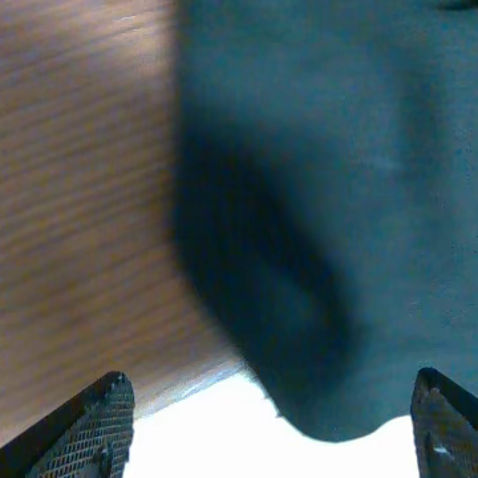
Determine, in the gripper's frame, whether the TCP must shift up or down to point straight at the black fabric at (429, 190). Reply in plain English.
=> In the gripper's frame, the vertical direction toward the black fabric at (429, 190) is up.
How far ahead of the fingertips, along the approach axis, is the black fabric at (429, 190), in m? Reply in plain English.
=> Along the tool axis, the black fabric at (429, 190) sits beyond the tool tip by 0.055 meters.
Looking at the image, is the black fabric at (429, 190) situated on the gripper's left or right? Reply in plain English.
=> To grasp the black fabric at (429, 190), the jaws have to slide right.
